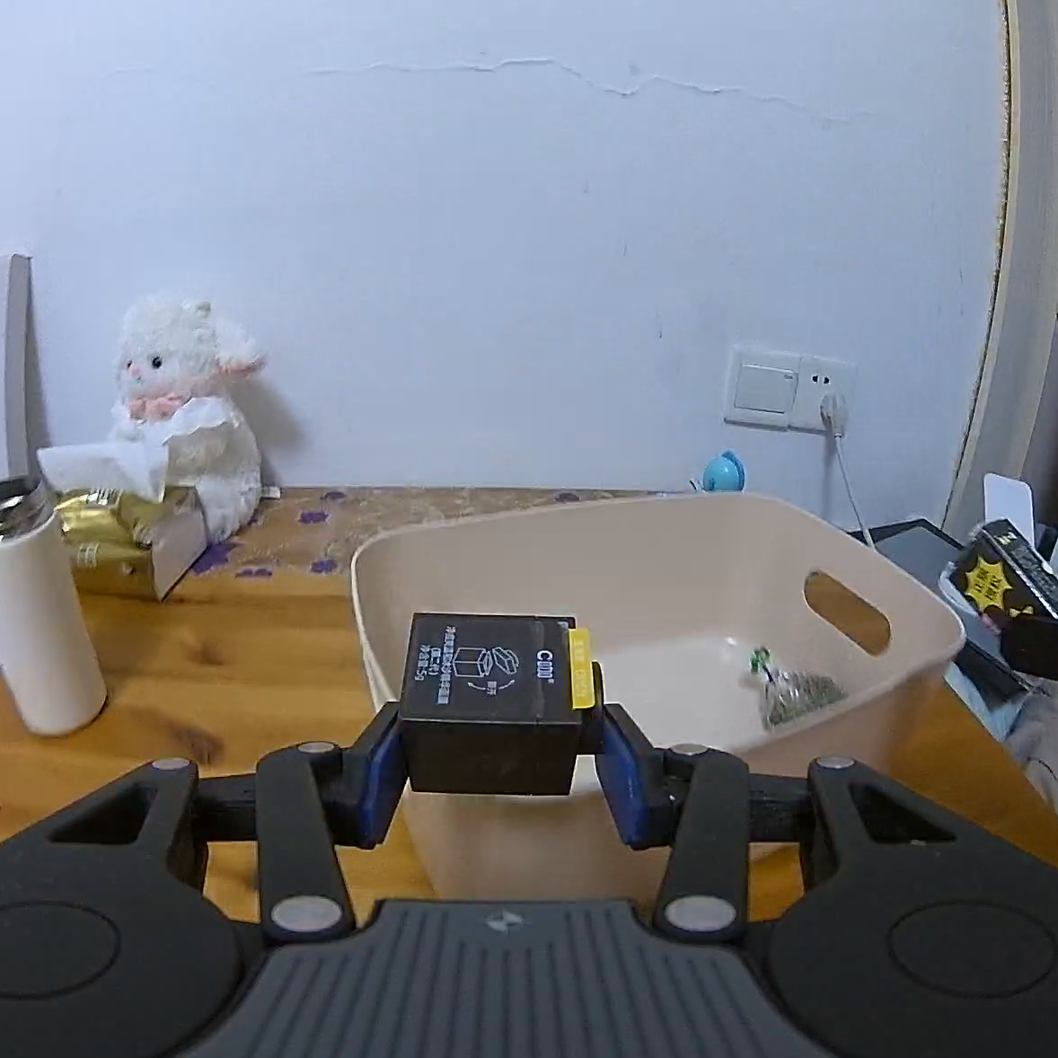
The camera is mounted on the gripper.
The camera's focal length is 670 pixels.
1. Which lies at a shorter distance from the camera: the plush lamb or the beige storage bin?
The beige storage bin
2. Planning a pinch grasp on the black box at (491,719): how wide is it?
3.5 centimetres
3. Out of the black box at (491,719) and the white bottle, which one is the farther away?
The white bottle
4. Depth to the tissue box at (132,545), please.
47.4 centimetres
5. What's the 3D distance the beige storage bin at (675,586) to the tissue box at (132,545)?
41.5 centimetres
